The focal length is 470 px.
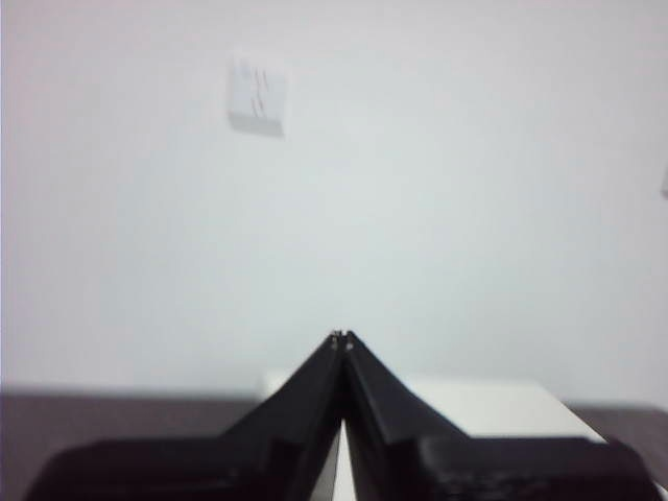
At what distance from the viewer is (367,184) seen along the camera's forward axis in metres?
0.81

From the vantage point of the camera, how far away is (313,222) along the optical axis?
2.656 ft

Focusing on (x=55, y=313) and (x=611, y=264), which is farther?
(x=611, y=264)

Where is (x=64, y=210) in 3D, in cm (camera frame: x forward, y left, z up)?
(72.1, 42.0, 6.2)

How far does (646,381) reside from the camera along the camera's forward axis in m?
1.09

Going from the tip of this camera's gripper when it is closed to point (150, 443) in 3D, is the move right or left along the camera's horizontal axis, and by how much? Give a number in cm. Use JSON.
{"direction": "left", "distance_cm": 2.4}

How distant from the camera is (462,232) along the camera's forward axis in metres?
0.88

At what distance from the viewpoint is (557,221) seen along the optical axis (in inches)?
36.23

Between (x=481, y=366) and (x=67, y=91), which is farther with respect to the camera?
(x=481, y=366)

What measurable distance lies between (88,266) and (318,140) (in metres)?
0.42

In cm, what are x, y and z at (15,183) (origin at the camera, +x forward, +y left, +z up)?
(69.7, 47.9, 10.0)

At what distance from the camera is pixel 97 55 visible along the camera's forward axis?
67.5 centimetres

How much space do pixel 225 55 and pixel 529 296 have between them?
711mm

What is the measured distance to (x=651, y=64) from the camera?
880mm

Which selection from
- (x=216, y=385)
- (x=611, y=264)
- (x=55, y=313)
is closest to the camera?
(x=55, y=313)

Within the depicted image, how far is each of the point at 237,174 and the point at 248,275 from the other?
0.17 m

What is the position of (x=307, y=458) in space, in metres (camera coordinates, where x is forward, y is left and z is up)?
(0.077, 0.006, -0.034)

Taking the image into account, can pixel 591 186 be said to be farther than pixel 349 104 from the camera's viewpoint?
Yes

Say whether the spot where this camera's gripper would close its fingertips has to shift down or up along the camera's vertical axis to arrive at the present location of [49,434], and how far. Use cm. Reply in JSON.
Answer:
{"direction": "down", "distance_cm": 23.3}

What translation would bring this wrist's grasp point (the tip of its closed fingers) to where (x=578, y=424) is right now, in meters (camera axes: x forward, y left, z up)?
(0.412, -0.265, -0.165)

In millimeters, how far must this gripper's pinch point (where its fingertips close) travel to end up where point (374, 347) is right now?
793

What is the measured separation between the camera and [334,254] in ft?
2.73

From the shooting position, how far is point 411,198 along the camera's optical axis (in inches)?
32.98

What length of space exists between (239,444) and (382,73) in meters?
0.78

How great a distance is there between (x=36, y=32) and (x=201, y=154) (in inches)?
10.55

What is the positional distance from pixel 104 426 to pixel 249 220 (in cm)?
38.2

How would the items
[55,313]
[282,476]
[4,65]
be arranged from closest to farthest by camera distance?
[282,476]
[4,65]
[55,313]
